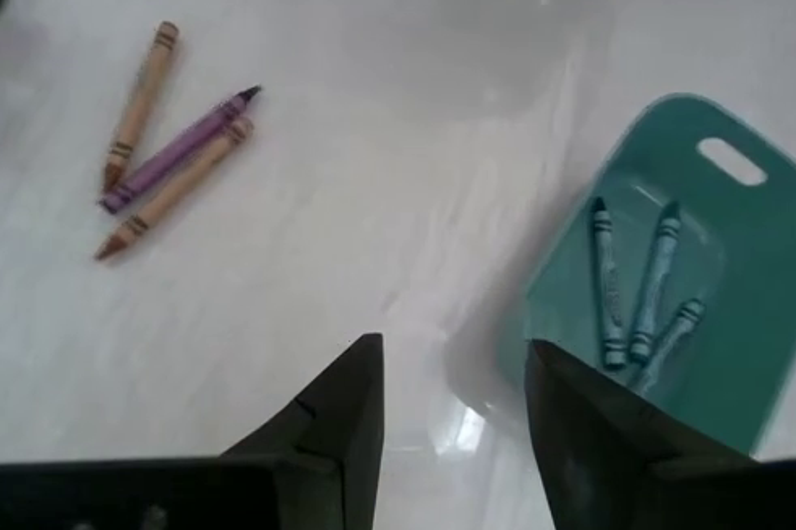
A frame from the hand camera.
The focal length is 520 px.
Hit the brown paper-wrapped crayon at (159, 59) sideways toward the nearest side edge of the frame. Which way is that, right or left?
Left

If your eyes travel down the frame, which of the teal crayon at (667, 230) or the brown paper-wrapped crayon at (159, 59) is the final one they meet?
The teal crayon

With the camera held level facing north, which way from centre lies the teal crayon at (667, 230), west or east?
East

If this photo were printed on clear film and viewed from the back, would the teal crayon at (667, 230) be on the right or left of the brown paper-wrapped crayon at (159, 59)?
Left

